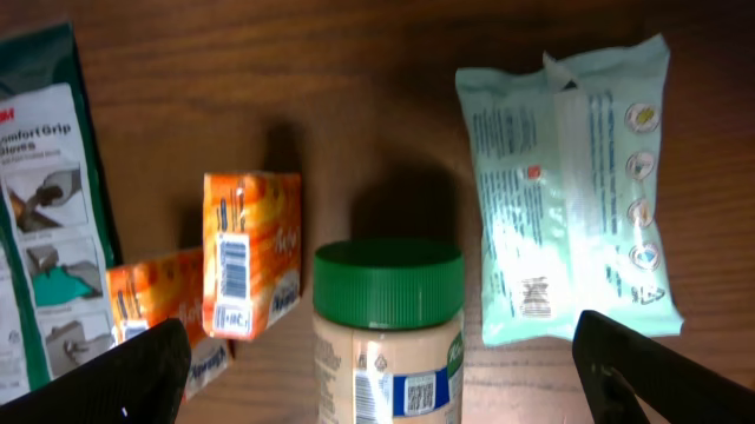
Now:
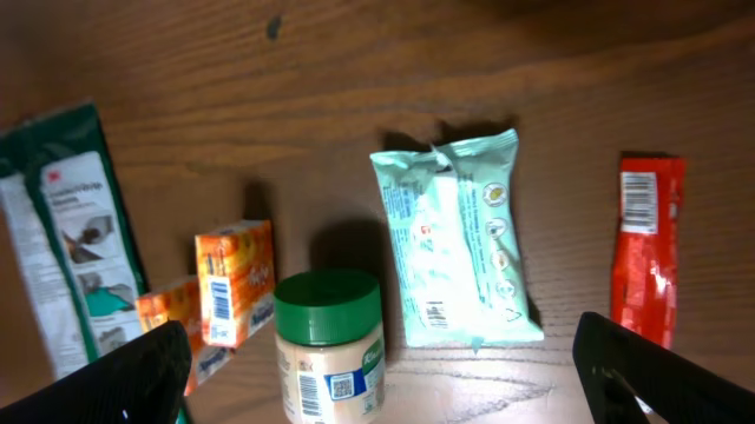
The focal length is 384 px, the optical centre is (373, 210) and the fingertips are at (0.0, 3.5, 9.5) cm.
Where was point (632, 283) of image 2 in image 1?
out of view
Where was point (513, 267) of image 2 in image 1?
[656, 226]
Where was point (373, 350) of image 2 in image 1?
[459, 342]
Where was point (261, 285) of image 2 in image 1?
[287, 256]
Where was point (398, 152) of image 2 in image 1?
[493, 71]
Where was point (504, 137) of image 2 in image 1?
[647, 46]
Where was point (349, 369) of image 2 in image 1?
[430, 367]
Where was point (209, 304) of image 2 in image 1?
[215, 276]
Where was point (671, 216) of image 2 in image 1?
out of view
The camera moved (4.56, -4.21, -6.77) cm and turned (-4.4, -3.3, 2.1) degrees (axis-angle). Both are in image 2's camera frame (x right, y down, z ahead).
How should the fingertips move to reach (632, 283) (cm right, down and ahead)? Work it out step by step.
In image 1: out of view, so can't triangulate
Depth by eye ~ 21.2 cm
Right of the camera ~ 14.5 cm
Down from the camera ~ 4.1 cm
Offset = (right, down, depth) - fingertips = (14.5, 4.1, 21.2) - (0.0, 3.5, 9.5) = (14.5, 0.6, 11.7) cm
Would closing now pinch that exact spot? no
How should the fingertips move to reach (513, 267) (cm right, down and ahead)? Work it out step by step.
In image 1: (656, 226)
Lens distortion: small
With the camera's turn undone = (656, 226) rotated by (4.4, 3.3, -2.1) degrees = (692, 185)
Disparity in x = 692 - 513 = 179 px
Pixels from centre = 692 - 373 = 319 px
Depth = (focal length * move right - pixels from centre * move ahead) / disparity = (384 * 4.56 - 319 * (-6.77)) / 179 = (1751.04 - (-2159.63)) / 179 = 3910.67 / 179 = 21.8 cm
Right of the camera = (x - centre x) * depth / focal length = (513 - 373) * 21.8 / 384 = 7.9 cm
Down from the camera = (y - centre y) * depth / focal length = (267 - 210) * 21.8 / 384 = 3.2 cm
Offset = (right, down, depth) - fingertips = (7.9, 3.2, 21.8) - (0.0, 3.5, 9.5) = (7.9, -0.3, 12.3) cm
Would closing now pinch that exact spot? no
